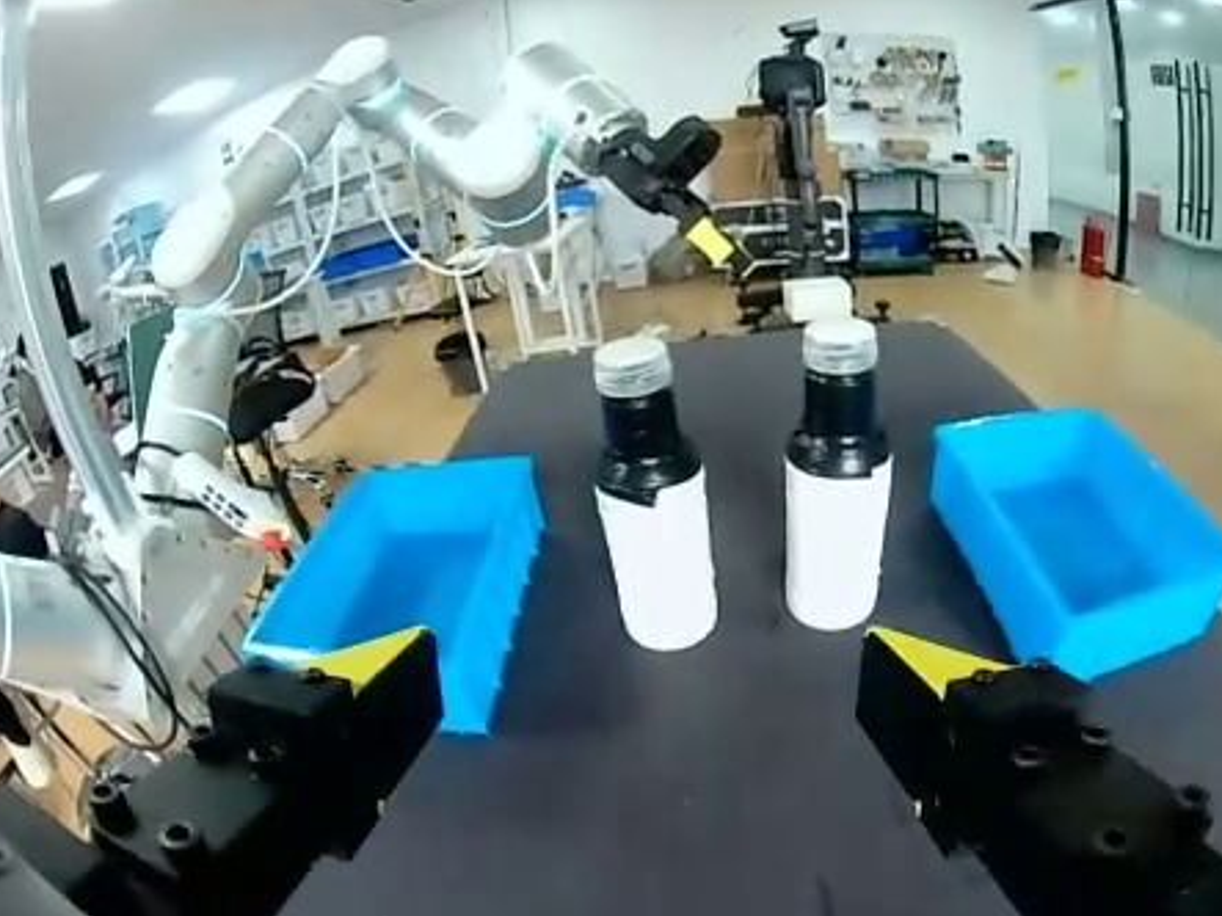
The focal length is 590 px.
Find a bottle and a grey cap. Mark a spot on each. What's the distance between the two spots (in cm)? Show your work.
Bottle: at (646, 473), depth ≈ 30.9 cm
Grey cap: at (635, 368), depth ≈ 28.7 cm
Difference across the image ≈ 5.3 cm
Depth difference = 30.9 − 28.7 = 2.2 cm
Straight-line distance = √(difference across the image² + depth difference²) = √(5.3² + 2.2²) = 5.7 cm
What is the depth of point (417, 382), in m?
3.020
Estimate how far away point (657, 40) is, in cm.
358.1
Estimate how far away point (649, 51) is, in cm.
362.7
